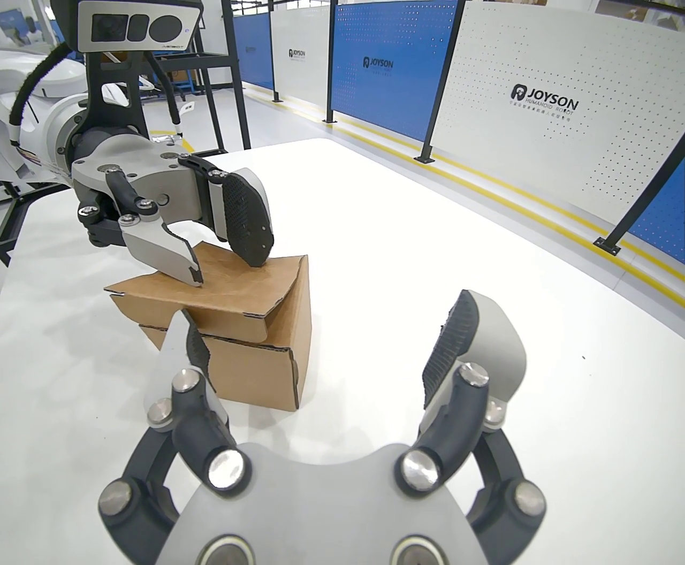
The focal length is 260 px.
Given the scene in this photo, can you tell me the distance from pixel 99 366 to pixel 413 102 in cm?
264.1

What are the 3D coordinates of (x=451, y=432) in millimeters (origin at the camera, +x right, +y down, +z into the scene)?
(29, 35, 62)

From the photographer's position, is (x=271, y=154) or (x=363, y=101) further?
(x=363, y=101)

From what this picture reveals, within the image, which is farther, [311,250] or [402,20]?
[402,20]

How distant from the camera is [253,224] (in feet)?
0.537

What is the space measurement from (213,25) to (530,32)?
4.018 m

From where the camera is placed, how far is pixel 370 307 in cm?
25.3

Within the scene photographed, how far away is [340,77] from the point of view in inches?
100.69

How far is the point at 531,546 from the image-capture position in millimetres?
133

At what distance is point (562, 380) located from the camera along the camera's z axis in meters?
0.201

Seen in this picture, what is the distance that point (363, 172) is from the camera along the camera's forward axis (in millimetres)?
486

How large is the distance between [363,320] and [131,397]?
0.615 feet

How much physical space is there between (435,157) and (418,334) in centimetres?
249.3

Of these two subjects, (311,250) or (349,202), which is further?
(349,202)

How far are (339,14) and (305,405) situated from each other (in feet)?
10.872

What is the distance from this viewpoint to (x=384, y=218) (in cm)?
37.1

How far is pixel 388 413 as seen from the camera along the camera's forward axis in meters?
0.185

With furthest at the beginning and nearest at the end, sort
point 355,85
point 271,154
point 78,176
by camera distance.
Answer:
point 355,85, point 271,154, point 78,176

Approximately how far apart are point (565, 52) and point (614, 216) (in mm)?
958

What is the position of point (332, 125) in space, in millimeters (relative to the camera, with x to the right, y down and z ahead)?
(2, -1824, 2902)

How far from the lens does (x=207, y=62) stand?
677 millimetres

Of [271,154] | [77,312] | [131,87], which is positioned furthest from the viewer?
[271,154]

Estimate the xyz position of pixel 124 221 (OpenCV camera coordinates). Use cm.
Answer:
(-11.0, -3.5, 13.7)
